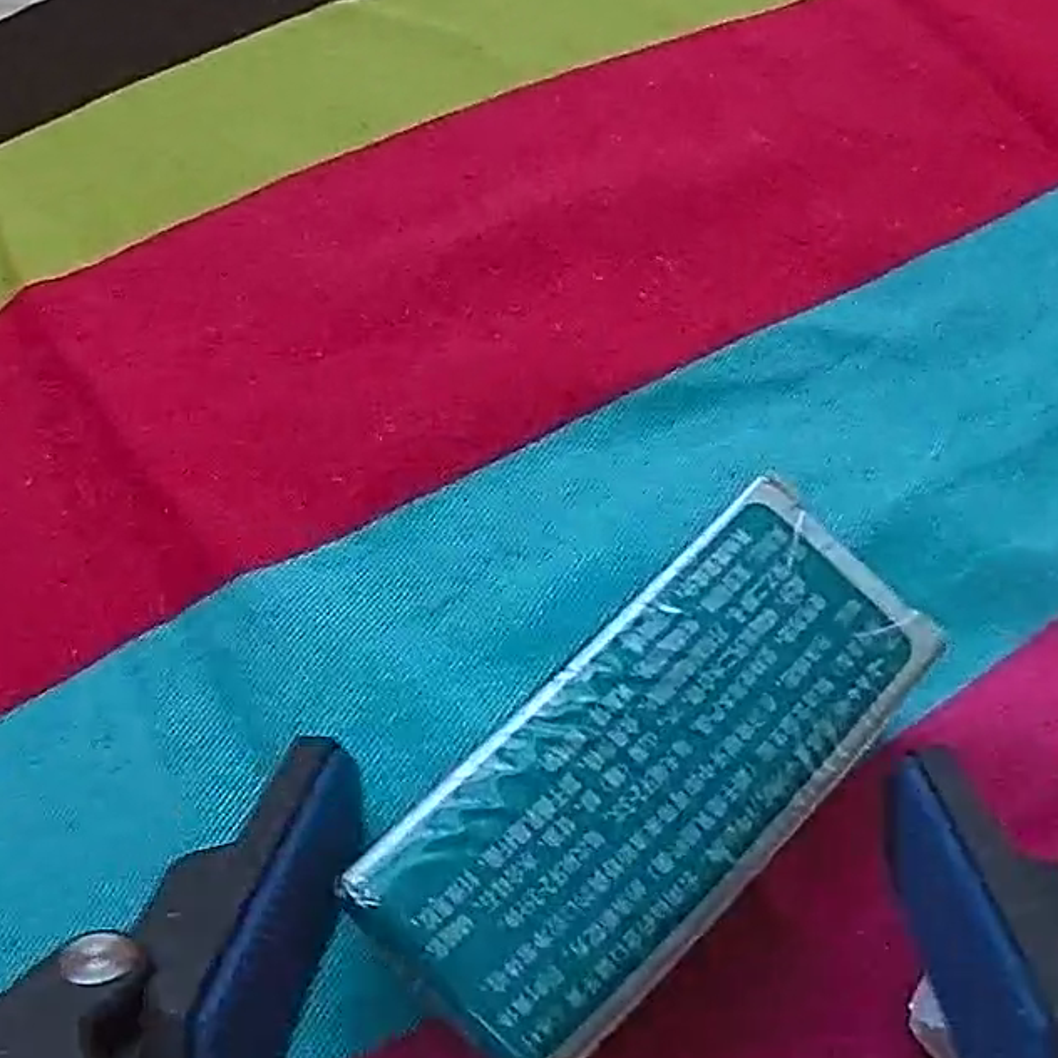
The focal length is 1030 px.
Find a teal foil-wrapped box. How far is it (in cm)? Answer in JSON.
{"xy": [595, 836], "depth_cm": 10.0}
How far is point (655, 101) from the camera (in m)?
0.184
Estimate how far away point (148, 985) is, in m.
0.071
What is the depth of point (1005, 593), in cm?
14.8
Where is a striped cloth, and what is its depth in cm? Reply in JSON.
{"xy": [148, 57], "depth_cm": 17.8}
